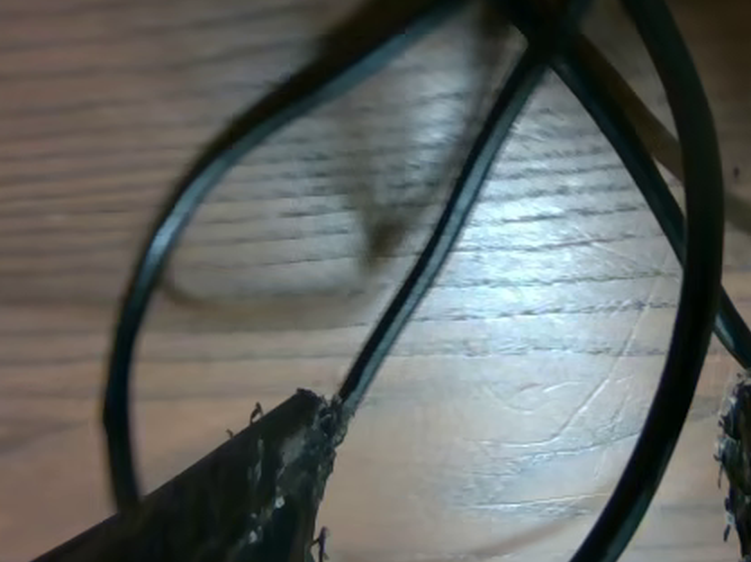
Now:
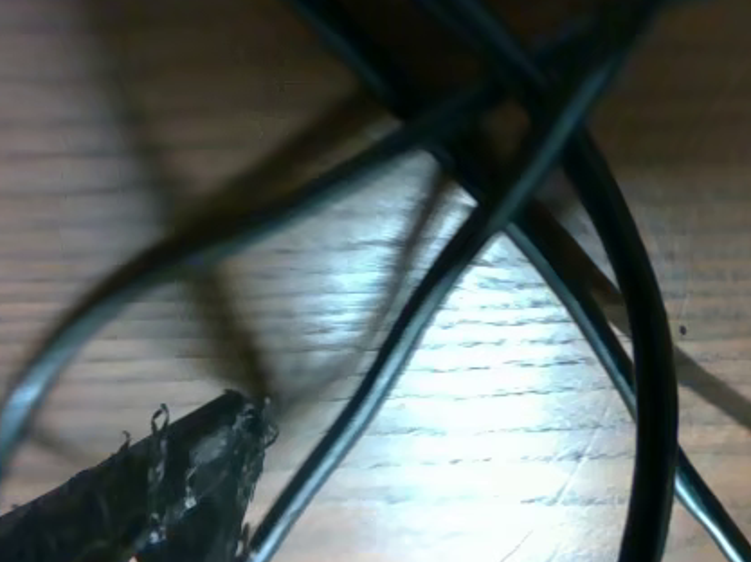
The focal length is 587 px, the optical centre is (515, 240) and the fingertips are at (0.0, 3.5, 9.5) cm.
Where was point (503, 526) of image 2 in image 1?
[573, 377]
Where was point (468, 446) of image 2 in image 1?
[539, 297]
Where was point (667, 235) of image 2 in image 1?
[721, 72]
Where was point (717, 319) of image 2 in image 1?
out of view
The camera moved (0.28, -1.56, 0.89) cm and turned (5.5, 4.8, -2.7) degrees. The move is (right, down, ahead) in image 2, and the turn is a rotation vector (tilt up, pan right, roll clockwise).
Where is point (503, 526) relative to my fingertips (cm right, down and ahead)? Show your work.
Match in image 1: (573, 377)
Lens distortion: small
With the camera's turn undone = (573, 377) rotated by (-5.5, -4.8, 2.7) degrees = (517, 439)
Shift in y = 439 - 526 = -87 px
Pixels from centre = 439 - 240 = 199 px
Depth = (focal length * move down - pixels from centre * move ahead) / shift = (587 * (-1.56) - 199 * 0.89) / (-87) = (-915.72 - 177.11) / (-87) = -1092.83 / (-87) = 12.6 cm
Right of the camera = (x - centre x) * depth / focal length = (503 - 515) * 12.6 / 587 = -0.3 cm
Down from the camera = (y - centre y) * depth / focal length = (526 - 240) * 12.6 / 587 = 6.1 cm
Offset = (right, down, depth) - fingertips = (-0.3, 6.1, 12.6) - (0.0, 3.5, 9.5) = (-0.3, 2.6, 3.1) cm
Between the fingers? no
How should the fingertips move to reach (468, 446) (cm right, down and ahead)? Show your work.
Match in image 1: (539, 297)
Lens distortion: small
With the camera's turn undone = (539, 297) rotated by (-5.5, -4.8, 2.7) degrees = (486, 355)
Shift in y = 355 - 446 = -91 px
Pixels from centre = 355 - 240 = 115 px
Depth = (focal length * move down - pixels from centre * move ahead) / shift = (587 * (-1.56) - 115 * 0.89) / (-91) = (-915.72 - 102.35) / (-91) = -1018.07 / (-91) = 11.2 cm
Right of the camera = (x - centre x) * depth / focal length = (468 - 515) * 11.2 / 587 = -0.9 cm
Down from the camera = (y - centre y) * depth / focal length = (446 - 240) * 11.2 / 587 = 3.9 cm
Offset = (right, down, depth) - fingertips = (-0.9, 3.9, 11.2) - (0.0, 3.5, 9.5) = (-0.9, 0.4, 1.7) cm
Between the fingers? maybe
